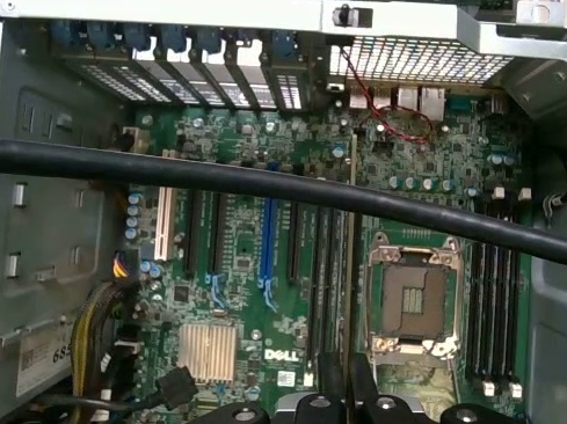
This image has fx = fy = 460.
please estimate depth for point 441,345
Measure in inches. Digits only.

13.9

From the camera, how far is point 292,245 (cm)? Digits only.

36.1

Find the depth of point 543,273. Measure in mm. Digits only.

341

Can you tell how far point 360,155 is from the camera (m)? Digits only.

0.362

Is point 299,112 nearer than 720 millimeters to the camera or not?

Yes.

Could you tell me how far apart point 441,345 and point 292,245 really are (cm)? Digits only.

14.0

